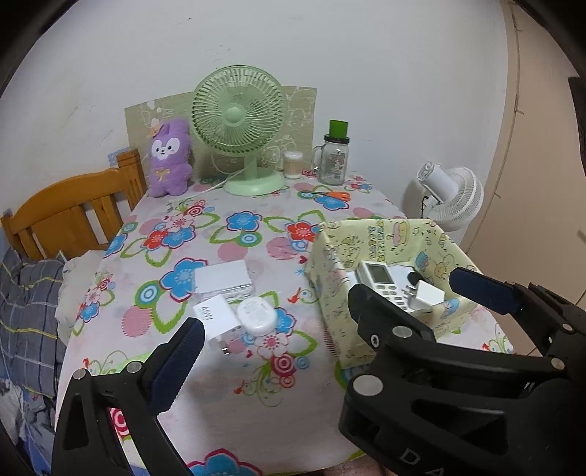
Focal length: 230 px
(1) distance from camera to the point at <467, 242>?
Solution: Close to 1.117 meters.
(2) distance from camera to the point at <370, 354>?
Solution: Close to 0.202 meters.
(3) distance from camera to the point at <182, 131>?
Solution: Close to 0.506 meters.
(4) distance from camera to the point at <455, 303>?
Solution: Close to 0.185 meters.
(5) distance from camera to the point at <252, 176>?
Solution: Close to 0.583 meters.
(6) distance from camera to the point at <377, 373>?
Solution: Close to 0.053 meters.
